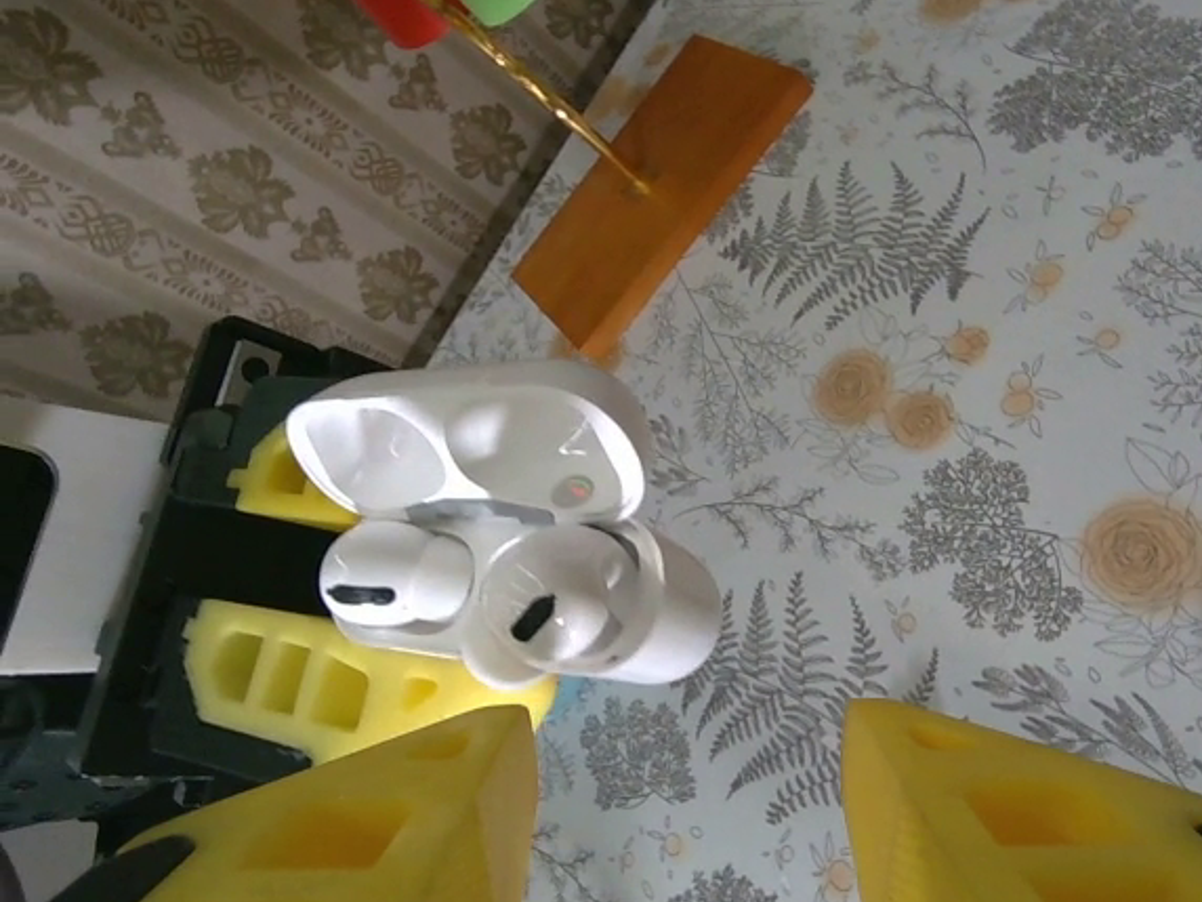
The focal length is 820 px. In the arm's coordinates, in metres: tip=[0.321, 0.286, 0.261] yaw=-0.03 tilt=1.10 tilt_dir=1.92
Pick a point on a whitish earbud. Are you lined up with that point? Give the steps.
Whitish earbud: at (389, 575)
Where the gripper would land if lowered vertically: (1128, 845)
Error right in the image: about -0.039 m
Error up in the image: about 0.025 m
Image right, in the arm's axes = (cos(yaw), sin(yaw)) = (cos(-0.03), sin(-0.03)) = (1.000, -0.030)
Image up, in the arm's axes = (-sin(yaw), cos(yaw)) = (0.030, 1.000)
Move = error right * image right + error up * image up = -0.039 * (1.000, -0.030) + 0.025 * (0.030, 1.000) = (-0.038, 0.026) m
New position = tip + move = (0.321, 0.286) + (-0.038, 0.026) = (0.283, 0.312) m
Length of the move = sqrt((-0.038)^2 + 0.026^2) = 0.046 m
Lined up (within 0.02 m)? 0.046 >= 0.02, so no
